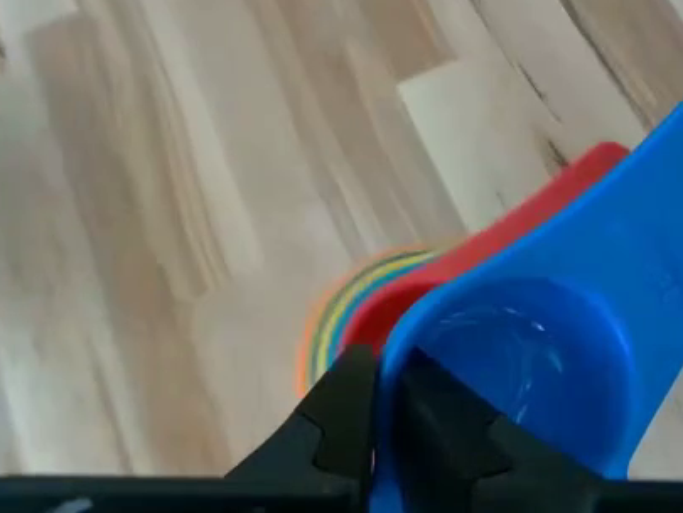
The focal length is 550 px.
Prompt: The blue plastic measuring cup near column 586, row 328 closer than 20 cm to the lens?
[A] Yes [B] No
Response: [A]

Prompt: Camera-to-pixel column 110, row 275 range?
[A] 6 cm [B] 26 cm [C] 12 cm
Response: [B]

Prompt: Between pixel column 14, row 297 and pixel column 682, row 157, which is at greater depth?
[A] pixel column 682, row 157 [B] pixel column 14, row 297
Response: [B]

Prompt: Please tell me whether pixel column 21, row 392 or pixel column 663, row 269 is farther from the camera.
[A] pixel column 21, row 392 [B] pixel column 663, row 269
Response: [A]

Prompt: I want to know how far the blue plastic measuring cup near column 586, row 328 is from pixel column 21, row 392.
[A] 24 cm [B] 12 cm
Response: [A]

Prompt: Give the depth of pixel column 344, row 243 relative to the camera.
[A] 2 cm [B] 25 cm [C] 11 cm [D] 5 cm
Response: [B]

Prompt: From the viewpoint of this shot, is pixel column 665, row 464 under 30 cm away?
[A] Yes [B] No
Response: [A]

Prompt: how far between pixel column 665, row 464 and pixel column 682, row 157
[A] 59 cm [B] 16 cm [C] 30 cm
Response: [B]

